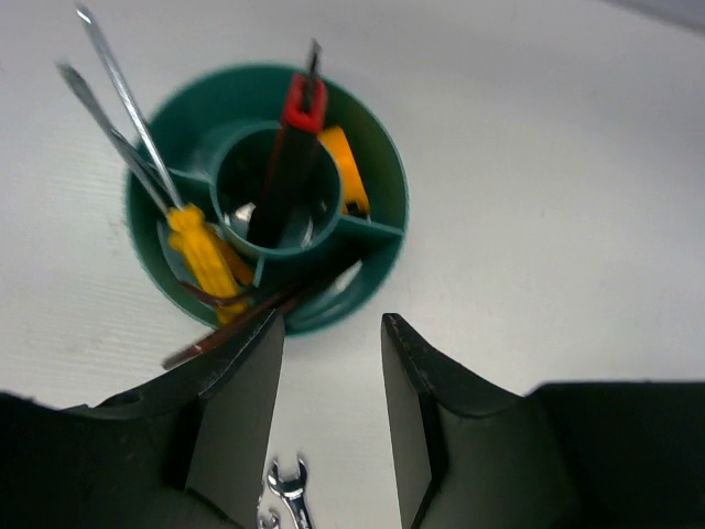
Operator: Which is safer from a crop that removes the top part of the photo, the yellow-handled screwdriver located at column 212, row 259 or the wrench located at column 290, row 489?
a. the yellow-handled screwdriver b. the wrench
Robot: b
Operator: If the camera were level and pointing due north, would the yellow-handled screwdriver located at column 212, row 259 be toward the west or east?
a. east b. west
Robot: b
